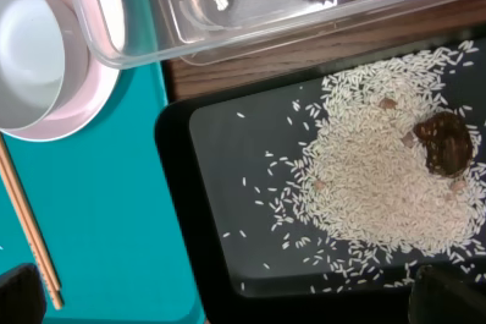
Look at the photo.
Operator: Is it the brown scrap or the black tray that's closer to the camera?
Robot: the brown scrap
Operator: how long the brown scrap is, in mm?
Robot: about 41 mm
